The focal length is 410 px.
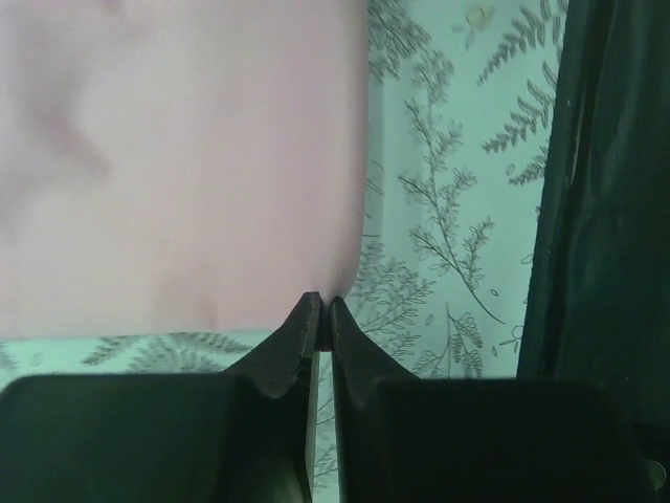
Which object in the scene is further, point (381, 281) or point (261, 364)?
point (381, 281)

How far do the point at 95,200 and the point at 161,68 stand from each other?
0.227 feet

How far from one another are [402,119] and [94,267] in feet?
0.541

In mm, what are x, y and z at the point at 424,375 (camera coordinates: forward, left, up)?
(207, -49, -61)

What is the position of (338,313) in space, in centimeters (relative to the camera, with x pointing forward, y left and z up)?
(11.9, -0.3, -1.7)

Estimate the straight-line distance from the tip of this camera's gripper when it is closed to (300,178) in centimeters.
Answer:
6.5

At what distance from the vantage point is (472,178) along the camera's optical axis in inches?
7.40

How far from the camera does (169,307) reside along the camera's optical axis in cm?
20.6

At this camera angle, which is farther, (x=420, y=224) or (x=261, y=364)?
(x=420, y=224)

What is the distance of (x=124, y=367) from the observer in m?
0.217

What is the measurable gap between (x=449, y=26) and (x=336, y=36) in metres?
0.050

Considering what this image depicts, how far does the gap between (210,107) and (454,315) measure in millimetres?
150

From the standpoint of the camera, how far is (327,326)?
4.30 inches

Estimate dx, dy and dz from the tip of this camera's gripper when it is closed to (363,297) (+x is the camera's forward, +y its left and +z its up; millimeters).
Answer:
(52, -19, -2)

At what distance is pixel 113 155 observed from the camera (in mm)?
190

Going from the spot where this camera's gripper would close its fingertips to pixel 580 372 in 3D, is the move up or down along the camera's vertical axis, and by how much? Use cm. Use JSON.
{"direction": "down", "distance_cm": 4.1}

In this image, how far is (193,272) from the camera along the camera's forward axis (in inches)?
7.86

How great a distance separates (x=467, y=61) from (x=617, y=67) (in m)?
0.065

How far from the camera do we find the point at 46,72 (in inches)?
7.14

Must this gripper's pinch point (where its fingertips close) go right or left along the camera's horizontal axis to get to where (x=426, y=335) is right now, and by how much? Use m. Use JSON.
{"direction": "right", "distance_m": 0.051}

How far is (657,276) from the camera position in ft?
0.628

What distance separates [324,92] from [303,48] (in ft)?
0.066

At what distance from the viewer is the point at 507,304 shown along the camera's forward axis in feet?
0.648

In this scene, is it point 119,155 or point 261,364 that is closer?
point 261,364

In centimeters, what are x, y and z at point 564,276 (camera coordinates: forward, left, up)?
(19.5, -11.4, -1.0)
